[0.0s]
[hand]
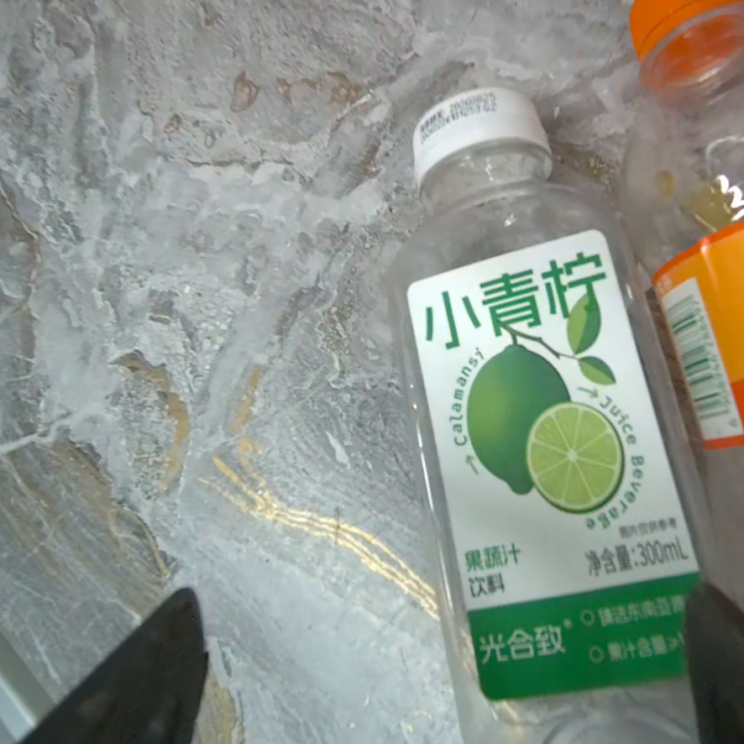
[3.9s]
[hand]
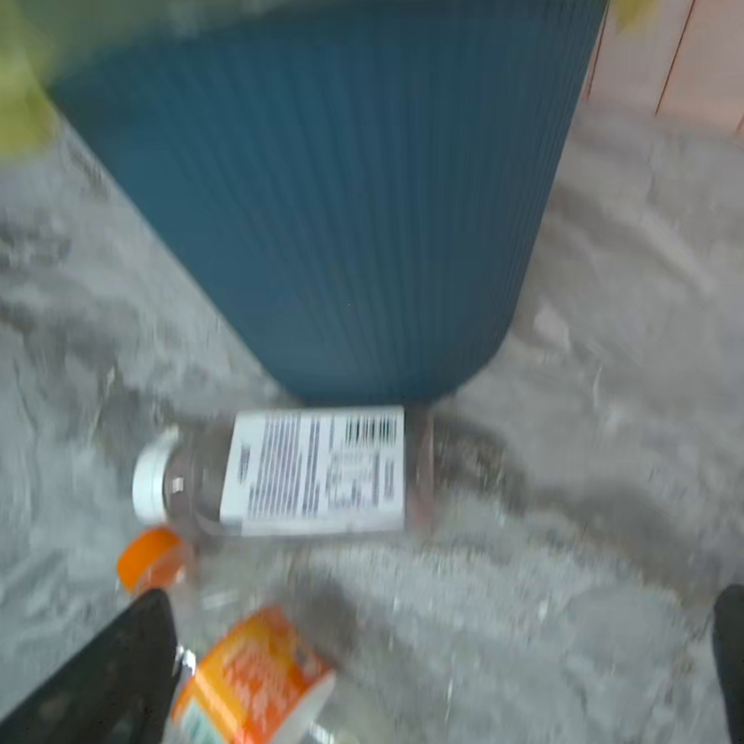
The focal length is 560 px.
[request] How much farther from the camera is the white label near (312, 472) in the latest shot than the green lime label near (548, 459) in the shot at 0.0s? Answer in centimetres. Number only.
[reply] 16.2
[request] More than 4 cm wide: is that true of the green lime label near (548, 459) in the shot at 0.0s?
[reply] yep
